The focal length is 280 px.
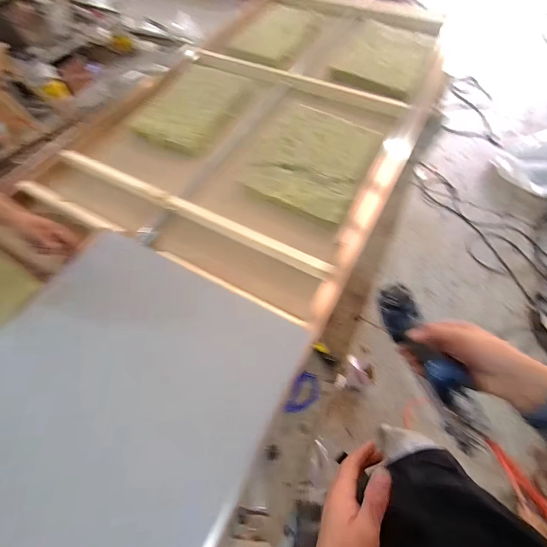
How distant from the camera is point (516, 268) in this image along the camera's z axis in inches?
75.30

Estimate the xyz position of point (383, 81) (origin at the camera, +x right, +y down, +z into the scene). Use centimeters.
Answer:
(42.5, -73.8, 106.8)

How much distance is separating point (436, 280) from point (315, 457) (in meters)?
1.545

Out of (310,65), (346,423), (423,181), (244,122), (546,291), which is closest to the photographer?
(244,122)

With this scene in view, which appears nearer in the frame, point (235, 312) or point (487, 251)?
point (235, 312)

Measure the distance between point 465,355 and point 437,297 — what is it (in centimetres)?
160.5

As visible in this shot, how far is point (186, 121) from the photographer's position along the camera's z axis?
3.306ft

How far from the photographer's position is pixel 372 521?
30.7 centimetres

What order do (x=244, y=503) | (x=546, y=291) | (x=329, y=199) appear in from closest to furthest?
1. (x=244, y=503)
2. (x=329, y=199)
3. (x=546, y=291)

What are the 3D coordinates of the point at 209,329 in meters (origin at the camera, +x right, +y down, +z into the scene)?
(-0.154, 0.135, 0.665)

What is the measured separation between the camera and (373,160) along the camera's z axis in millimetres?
850

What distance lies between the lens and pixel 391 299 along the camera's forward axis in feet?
1.636

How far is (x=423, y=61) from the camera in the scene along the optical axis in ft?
3.860

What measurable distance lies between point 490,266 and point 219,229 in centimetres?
201.8

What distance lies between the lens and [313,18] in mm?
1365

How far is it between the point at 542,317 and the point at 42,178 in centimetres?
263.8

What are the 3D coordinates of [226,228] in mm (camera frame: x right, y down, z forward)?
(-126, -121, 746)

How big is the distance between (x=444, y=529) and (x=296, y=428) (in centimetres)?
32.4

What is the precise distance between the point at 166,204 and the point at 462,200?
2422 mm

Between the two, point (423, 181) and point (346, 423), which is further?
point (423, 181)

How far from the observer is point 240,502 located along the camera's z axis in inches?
21.69

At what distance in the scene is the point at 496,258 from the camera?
76.81 inches
